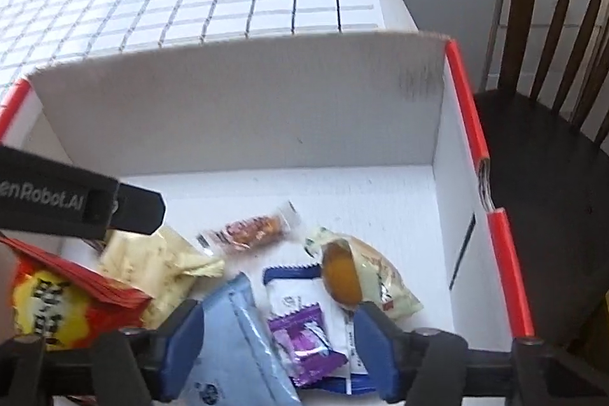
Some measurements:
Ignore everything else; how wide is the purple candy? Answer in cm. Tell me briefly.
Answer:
2.5 centimetres
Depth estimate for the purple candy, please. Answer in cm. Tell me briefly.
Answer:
Around 22.8 centimetres.
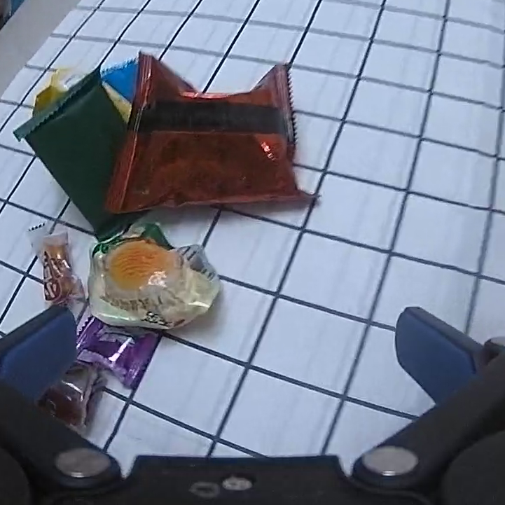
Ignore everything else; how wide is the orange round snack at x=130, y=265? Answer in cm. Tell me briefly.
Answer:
3.0 centimetres
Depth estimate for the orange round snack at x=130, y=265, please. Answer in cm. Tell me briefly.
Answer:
Around 24.3 centimetres.
